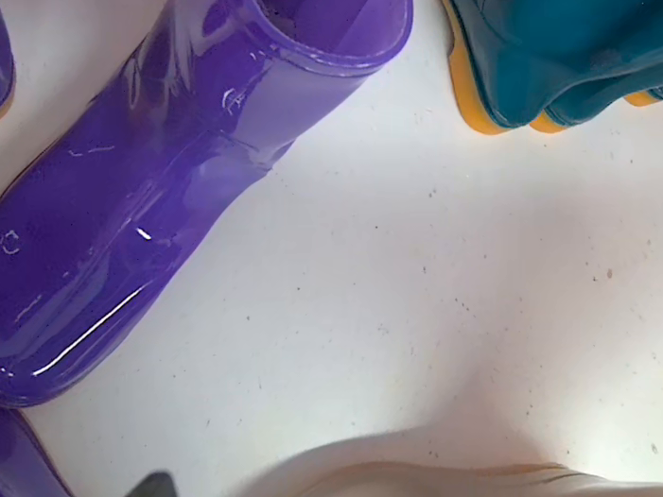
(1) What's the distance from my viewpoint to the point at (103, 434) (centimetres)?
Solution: The camera is 38.0 centimetres from the point at (103, 434).
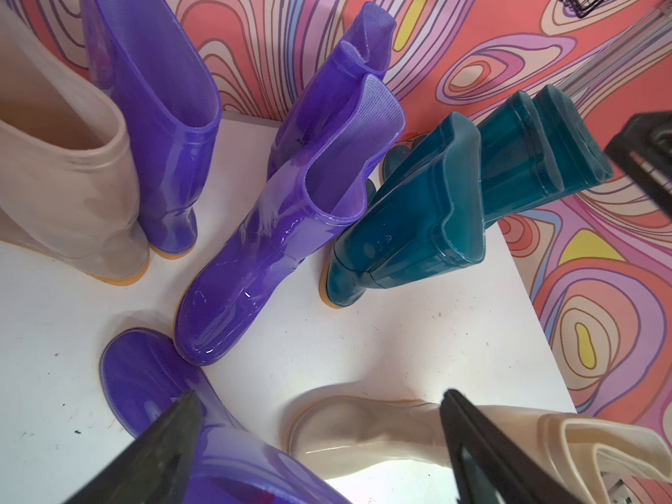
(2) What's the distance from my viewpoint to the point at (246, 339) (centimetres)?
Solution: The camera is 38.5 centimetres from the point at (246, 339).
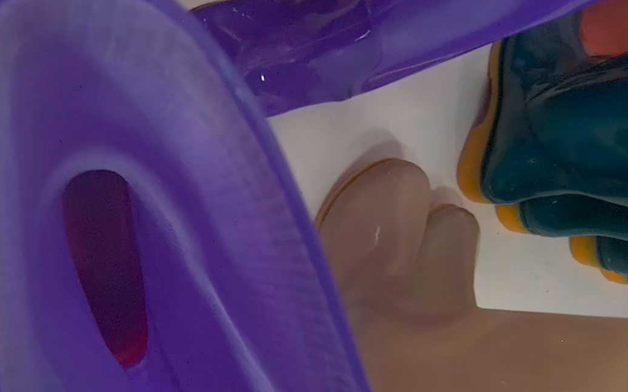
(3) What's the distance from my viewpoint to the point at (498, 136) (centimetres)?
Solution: The camera is 46.4 centimetres from the point at (498, 136).
